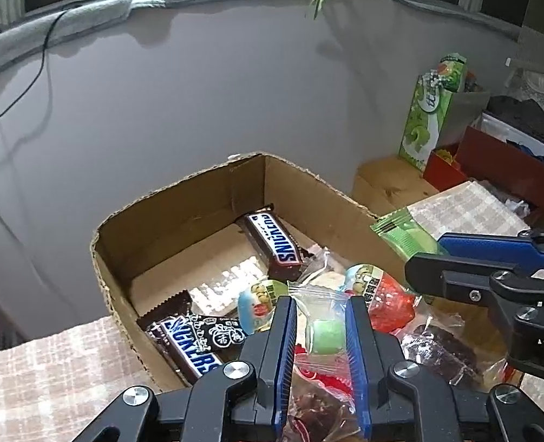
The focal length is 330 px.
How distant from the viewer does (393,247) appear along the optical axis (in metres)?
0.157

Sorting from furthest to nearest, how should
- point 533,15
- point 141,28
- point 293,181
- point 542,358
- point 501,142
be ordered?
point 533,15 > point 501,142 > point 141,28 > point 293,181 > point 542,358

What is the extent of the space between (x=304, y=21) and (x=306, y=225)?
43.2 centimetres

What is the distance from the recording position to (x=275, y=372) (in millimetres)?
79

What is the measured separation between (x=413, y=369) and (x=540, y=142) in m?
0.872

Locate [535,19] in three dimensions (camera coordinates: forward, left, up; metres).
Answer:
(0.638, -0.776, 0.633)

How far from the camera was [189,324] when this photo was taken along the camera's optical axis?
19.2 centimetres

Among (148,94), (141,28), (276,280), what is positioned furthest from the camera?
(148,94)

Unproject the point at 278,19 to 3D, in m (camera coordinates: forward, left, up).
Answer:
(0.496, 0.000, 0.342)

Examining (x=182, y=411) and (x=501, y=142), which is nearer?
(x=182, y=411)

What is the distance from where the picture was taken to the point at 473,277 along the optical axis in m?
0.106

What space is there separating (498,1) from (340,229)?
6.753 ft

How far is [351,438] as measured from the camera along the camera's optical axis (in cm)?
15.7

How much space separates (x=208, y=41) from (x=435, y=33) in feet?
1.752

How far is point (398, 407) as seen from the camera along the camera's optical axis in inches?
2.53

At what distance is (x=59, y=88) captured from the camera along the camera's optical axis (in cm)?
41.1

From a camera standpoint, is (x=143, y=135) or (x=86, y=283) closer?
(x=143, y=135)

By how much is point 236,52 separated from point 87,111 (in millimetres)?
264

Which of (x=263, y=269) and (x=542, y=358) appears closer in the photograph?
(x=542, y=358)

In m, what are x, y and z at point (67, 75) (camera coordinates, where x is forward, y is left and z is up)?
(0.405, 0.321, 0.217)

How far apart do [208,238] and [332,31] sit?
48.6cm

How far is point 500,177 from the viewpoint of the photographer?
2.011 ft

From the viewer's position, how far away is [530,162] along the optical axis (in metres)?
0.540
